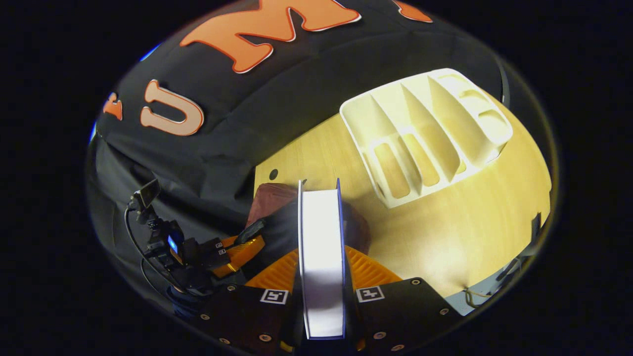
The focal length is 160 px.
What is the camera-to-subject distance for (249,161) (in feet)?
2.416

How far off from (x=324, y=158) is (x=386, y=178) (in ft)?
0.766

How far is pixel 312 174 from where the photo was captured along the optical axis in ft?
1.786

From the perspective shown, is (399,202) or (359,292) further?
(399,202)

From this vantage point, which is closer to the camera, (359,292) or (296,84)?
(359,292)

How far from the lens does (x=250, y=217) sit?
0.479 m

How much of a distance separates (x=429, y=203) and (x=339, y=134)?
1.289ft

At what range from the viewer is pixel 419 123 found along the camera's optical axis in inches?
13.99

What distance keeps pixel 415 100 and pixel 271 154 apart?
24.72 inches

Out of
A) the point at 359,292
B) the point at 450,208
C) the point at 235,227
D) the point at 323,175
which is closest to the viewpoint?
the point at 359,292

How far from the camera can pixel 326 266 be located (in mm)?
104

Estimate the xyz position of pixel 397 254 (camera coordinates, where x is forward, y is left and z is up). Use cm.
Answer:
(30.1, -18.6, -19.2)

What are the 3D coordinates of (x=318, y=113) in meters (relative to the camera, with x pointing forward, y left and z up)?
(0.519, -0.003, 0.277)

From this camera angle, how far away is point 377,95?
0.930 feet

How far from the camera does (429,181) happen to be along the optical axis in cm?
31.5

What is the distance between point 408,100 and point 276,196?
45.6 cm

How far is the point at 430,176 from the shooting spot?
0.316m

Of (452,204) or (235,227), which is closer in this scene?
(452,204)

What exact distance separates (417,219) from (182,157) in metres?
0.945

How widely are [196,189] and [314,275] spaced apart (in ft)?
2.616

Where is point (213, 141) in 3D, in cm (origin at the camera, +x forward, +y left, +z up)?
(52.1, 41.5, 18.4)

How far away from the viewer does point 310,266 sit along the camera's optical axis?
105 mm

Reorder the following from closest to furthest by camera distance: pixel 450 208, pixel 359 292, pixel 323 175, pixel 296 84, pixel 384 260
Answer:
pixel 359 292 < pixel 450 208 < pixel 384 260 < pixel 296 84 < pixel 323 175
